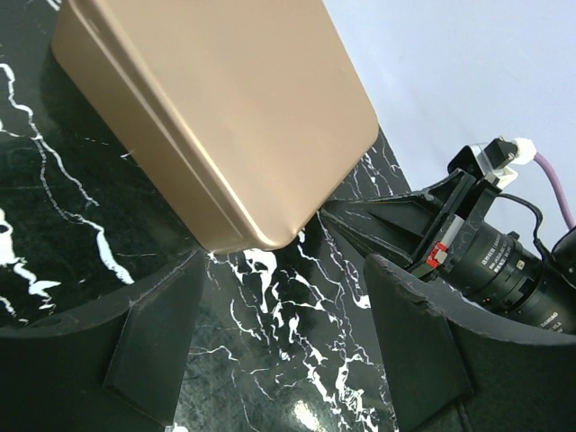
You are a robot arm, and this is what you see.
Prompt: Are the camera and the spot at pixel (557, 262) more than 10 cm apart? Write 1 for yes and 0 for no.
Response: 1

Prompt: For this image, determine the depth of the spot at pixel (253, 418). No need to be exact. Tell me briefly.
Response: Close to 26 cm.

Prompt: Where along the depth axis is the spot at pixel (328, 239), counting from the camera? No need to be exact. Tell me briefly.
Response: 34 cm.

Prompt: I wonder if the spot at pixel (333, 181) is further away from the camera than the spot at pixel (474, 417). Write 1 for yes and 0 for no.
Response: 1

Prompt: Tell me how far into the scene the spot at pixel (558, 315) sits, measured from the camera. No need to be exact. Tell me briefly.
Response: About 25 cm.

Prompt: Taking depth into account, what's the distance between the spot at pixel (253, 418) and the spot at pixel (474, 417)? No need to be exact. Tell me briefly.
Response: 23 cm or so.

Prompt: Depth reading at the spot at pixel (3, 270)? No need to be exact. Tell me briefly.
Response: Approximately 18 cm.

Prompt: Distance from the spot at pixel (557, 262) to the spot at pixel (328, 239)? No need to be exact. Tell me briefly.
Response: Approximately 18 cm.

